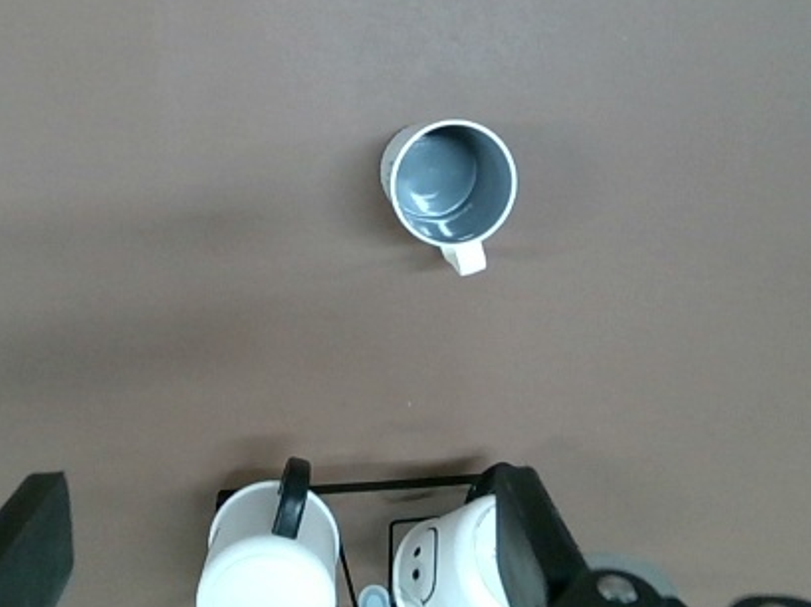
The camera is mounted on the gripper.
how far is the mug near (445, 580) off the gripper centerline, left or right?
A) 8.4 cm right B) 8.4 cm left
A
Would moving the gripper 57 cm in its pointing direction leave it still before the cup near (264, 590)?
A) Yes B) No
B
If the gripper moves 47 cm in the direction it points, is it still short of the mug near (445, 580), or not?
A) Yes B) No
B
Estimate how far the cup near (264, 590) sits to the left or right of the gripper tips.
A) 2.9 cm right B) 2.9 cm left
B
The mug near (445, 580) - up or down from the gripper's centerline in the wrist image?
A) up B) down
B
